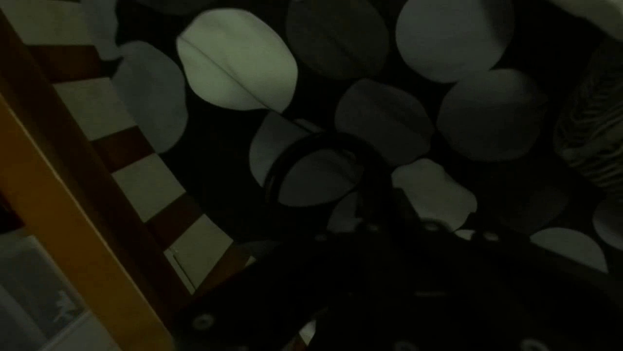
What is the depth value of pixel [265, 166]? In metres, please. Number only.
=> 0.338
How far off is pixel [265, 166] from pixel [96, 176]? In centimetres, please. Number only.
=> 15.6
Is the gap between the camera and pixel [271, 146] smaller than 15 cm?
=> No
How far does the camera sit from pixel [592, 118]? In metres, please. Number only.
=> 0.240
